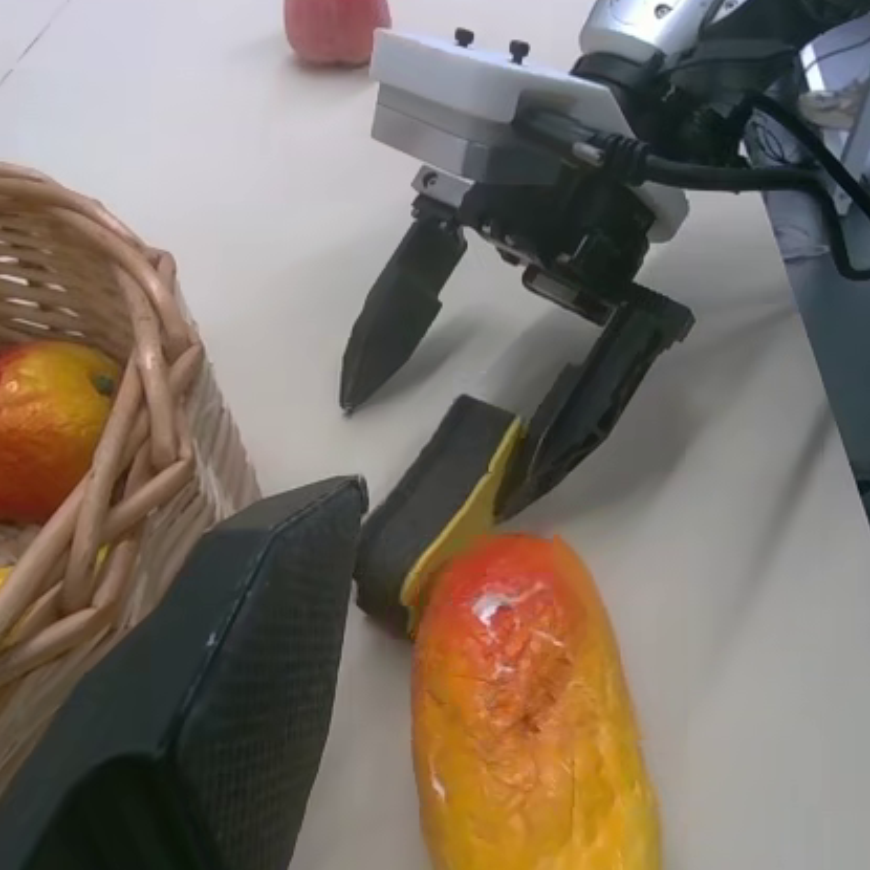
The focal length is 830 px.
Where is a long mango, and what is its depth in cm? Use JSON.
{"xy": [537, 799], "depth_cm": 17.4}
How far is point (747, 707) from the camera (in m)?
0.221
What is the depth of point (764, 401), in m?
0.293
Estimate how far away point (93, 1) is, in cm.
49.4
